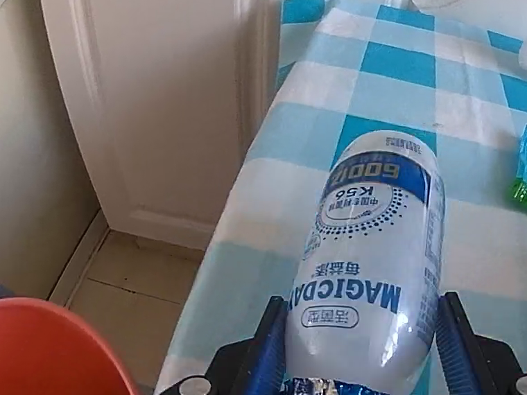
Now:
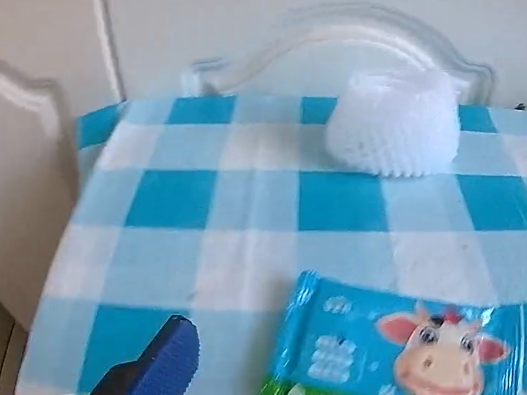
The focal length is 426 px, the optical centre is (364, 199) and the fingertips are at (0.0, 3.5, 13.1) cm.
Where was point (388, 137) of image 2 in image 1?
out of view
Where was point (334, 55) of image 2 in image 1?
[519, 4]
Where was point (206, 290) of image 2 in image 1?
[447, 124]
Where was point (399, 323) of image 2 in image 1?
out of view
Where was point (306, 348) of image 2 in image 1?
out of view
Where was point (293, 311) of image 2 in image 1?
[525, 147]
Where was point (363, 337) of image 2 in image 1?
out of view
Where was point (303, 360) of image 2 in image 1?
out of view
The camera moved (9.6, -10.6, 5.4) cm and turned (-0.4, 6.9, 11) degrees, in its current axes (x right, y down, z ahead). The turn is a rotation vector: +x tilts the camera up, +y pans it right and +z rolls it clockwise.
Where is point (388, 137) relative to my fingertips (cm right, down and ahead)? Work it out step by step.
Same point in image 1: out of view, so can't triangulate
Depth by eye ≈ 26.6 cm
Right of the camera = (x - centre x) · depth / focal length = (388 - 364) · 26.6 / 426 = 1.5 cm
Down from the camera = (y - centre y) · depth / focal length = (137 - 199) · 26.6 / 426 = -3.9 cm
Offset = (right, down, depth) - fingertips = (1.5, -3.9, 26.6) - (0.0, 3.5, 13.1) = (1.5, -7.4, 13.5) cm
Is that point where the fingertips would close? no
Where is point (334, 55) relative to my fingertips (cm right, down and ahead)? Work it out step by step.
Same point in image 1: (519, 4)
Lens distortion: too large to triangulate
Depth by eye ≈ 34.3 cm
Right of the camera ≈ -2.5 cm
Down from the camera ≈ -12.1 cm
Offset = (right, down, depth) - fingertips = (-2.5, -12.1, 34.3) - (0.0, 3.5, 13.1) = (-2.5, -15.6, 21.2) cm
Is that point where the fingertips would close? no
